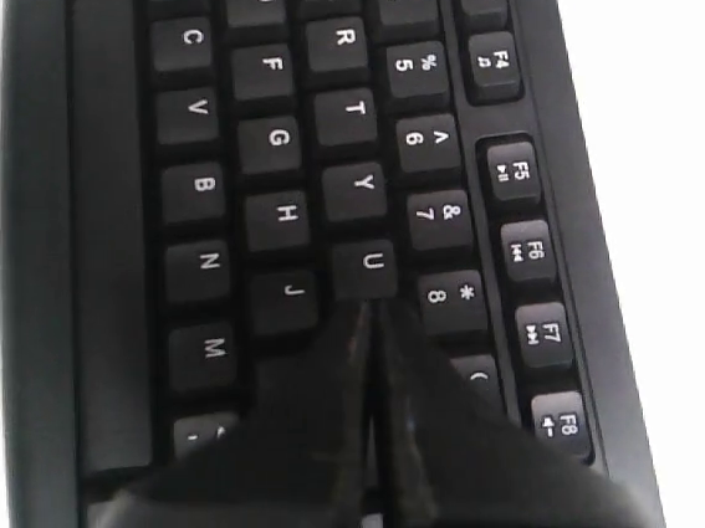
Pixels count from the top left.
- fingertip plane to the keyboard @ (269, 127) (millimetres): 45
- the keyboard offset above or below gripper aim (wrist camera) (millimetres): up 40
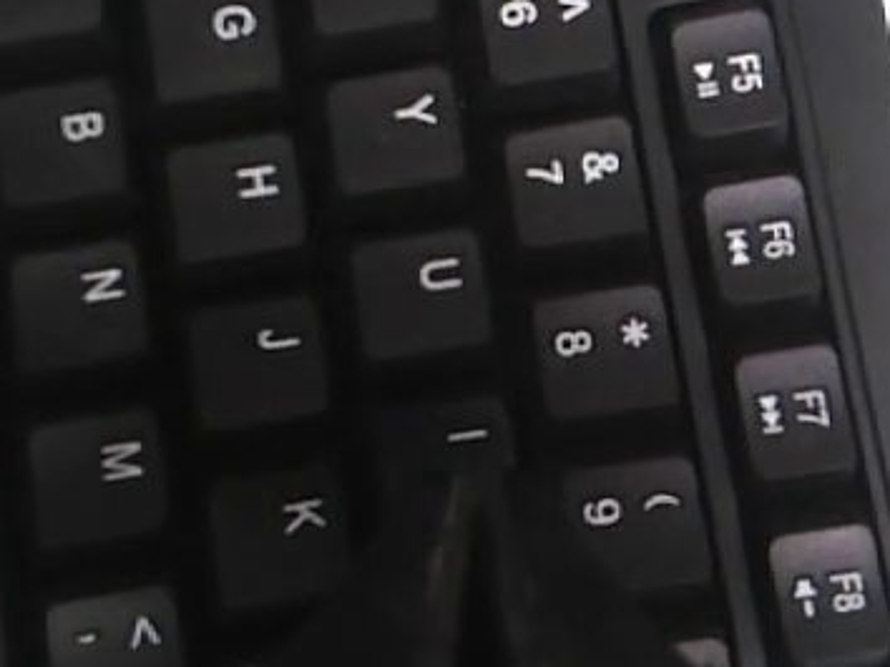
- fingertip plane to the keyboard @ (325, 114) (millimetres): 38
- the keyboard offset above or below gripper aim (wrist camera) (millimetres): up 42
